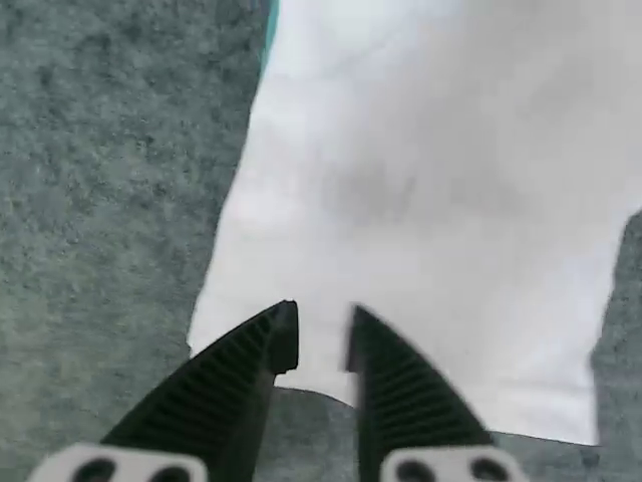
The spot at (412, 144) appears at a camera distance of 8.7 in.
A straight line from the spot at (473, 119) to the spot at (525, 160) would be 1.3 in long.
In the real scene, the spot at (412, 144) and the spot at (531, 236) are separated by 3.1 in, point to point.
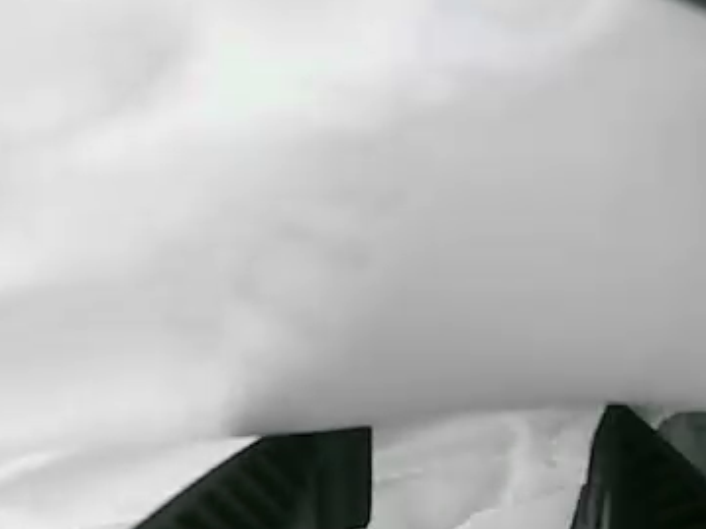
The spot at (606, 0) appears at a camera distance of 4.1 in.
A straight line from the spot at (415, 518) to the spot at (535, 177) would be 2.6 in long.
In the real scene, the spot at (449, 256) and the spot at (606, 0) are separated by 1.5 in, point to point.
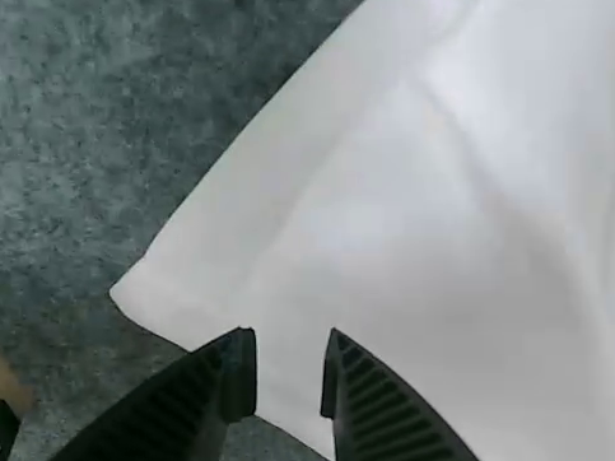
The spot at (562, 372) appears at a camera distance of 6.2 in.
A straight line from the spot at (57, 124) to the spot at (308, 213) would be 2.4 in long.
In the real scene, the spot at (409, 70) and the spot at (168, 350) are separated by 3.7 in, point to point.
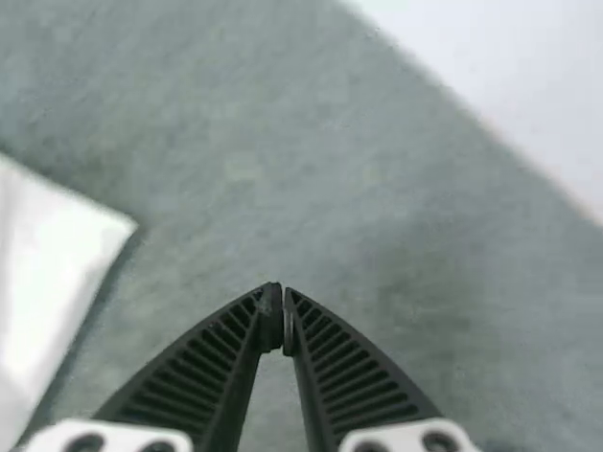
The spot at (467, 344) appears at a camera distance of 11.9 in.
A straight line from the spot at (10, 362) to the spot at (356, 104) would be 10.4 in long.
In the real scene, the spot at (147, 52) and the spot at (467, 344) are separated by 11.4 in, point to point.
